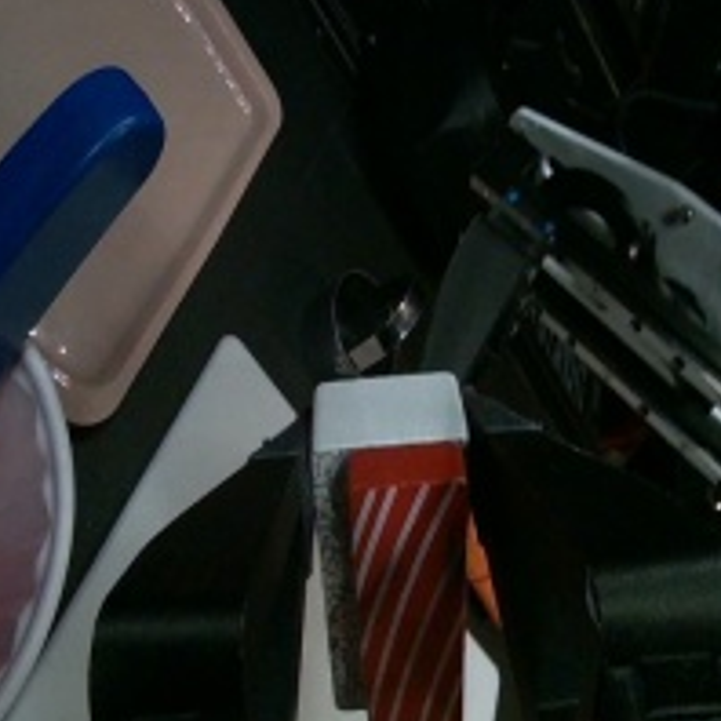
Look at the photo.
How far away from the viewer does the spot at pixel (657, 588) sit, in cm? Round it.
7
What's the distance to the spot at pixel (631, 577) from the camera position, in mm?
72
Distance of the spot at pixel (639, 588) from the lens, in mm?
72
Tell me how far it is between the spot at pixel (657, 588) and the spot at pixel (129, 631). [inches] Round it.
3
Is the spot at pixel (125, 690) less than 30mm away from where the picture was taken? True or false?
False
